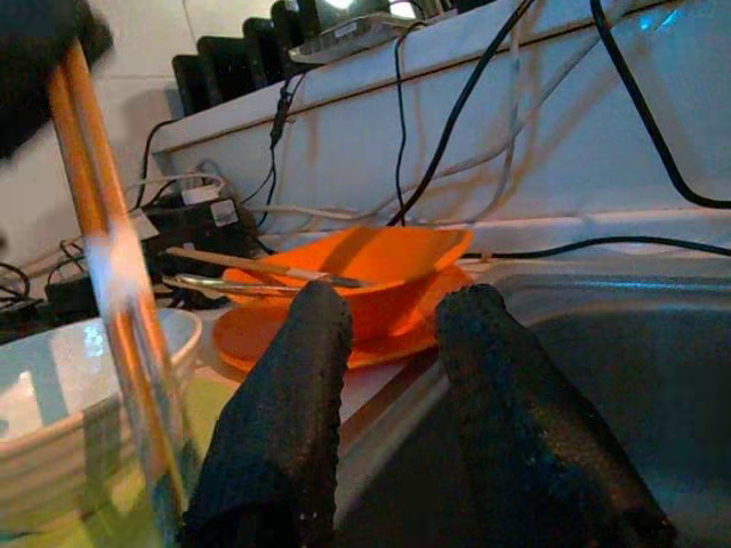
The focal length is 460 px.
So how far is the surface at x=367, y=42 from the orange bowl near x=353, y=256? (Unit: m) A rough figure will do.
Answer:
0.22 m
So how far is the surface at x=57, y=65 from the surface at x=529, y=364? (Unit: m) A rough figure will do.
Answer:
0.16 m
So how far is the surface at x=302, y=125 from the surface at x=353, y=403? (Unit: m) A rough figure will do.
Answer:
0.43 m
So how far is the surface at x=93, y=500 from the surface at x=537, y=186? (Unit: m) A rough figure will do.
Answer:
0.42 m
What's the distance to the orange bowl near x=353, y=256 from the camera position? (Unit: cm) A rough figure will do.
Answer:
45 cm
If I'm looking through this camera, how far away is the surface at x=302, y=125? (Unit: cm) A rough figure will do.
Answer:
61 cm
